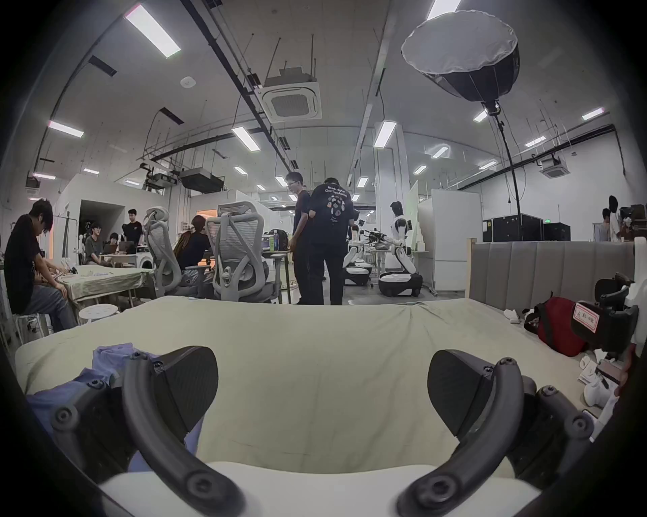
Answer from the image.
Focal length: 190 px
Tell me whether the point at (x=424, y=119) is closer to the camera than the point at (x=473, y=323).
no
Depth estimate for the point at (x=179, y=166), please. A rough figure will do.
around 525 cm
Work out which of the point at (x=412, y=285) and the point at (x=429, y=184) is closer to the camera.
the point at (x=412, y=285)
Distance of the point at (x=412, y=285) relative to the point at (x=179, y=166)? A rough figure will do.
around 813 cm
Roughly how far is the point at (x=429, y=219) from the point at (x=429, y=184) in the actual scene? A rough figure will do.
around 433 cm
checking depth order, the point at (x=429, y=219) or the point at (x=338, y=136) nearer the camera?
the point at (x=429, y=219)
